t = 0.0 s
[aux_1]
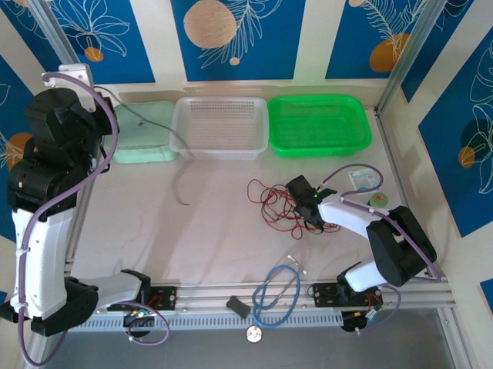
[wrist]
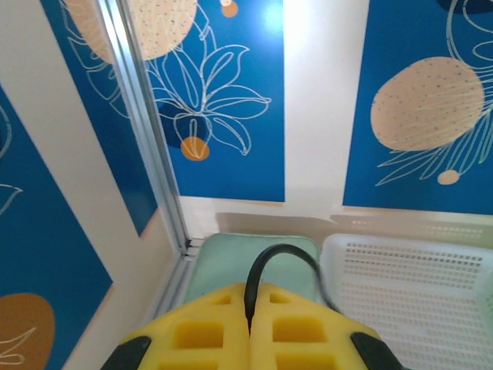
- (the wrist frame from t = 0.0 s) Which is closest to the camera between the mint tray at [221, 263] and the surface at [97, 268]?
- the surface at [97, 268]
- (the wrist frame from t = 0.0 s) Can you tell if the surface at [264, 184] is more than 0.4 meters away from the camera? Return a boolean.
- true
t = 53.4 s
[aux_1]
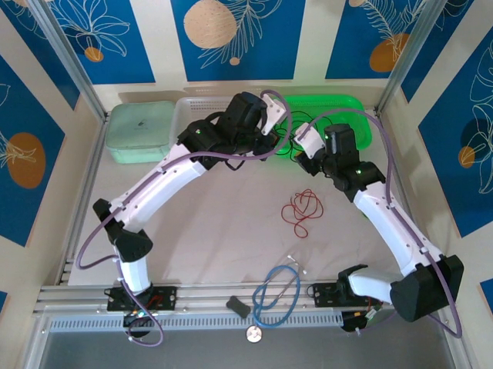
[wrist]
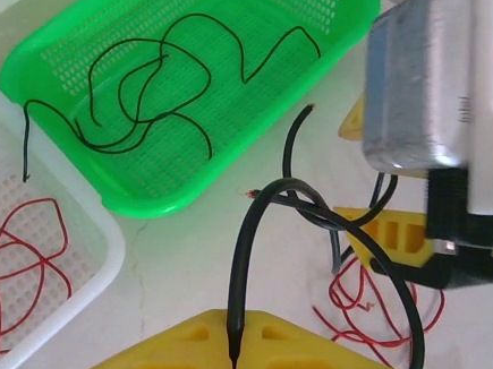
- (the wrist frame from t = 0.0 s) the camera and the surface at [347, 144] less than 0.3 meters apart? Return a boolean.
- false
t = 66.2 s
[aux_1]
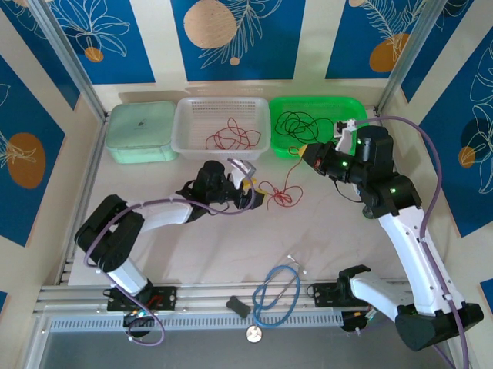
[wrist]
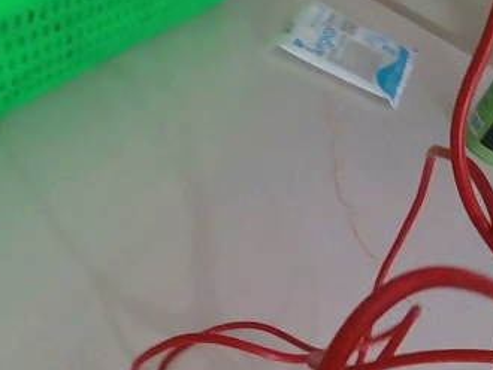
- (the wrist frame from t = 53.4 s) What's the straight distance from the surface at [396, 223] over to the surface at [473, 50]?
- approx. 0.100 meters
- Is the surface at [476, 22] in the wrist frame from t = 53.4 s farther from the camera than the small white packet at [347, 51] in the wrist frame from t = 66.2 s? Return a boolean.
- false
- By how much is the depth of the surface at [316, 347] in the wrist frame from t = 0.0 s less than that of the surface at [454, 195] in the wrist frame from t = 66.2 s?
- 0.316 meters
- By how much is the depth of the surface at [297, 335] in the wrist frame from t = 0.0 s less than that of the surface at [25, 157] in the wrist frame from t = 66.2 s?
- 0.229 meters
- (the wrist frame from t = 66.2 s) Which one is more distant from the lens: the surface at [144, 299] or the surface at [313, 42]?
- the surface at [313, 42]
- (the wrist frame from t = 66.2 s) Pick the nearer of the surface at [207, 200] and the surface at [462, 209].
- the surface at [207, 200]
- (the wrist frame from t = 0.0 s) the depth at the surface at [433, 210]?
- approx. 0.654 meters
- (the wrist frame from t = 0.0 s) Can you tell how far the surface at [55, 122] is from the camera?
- approx. 0.423 meters
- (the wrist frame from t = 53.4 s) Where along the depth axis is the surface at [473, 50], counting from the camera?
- approx. 0.091 meters
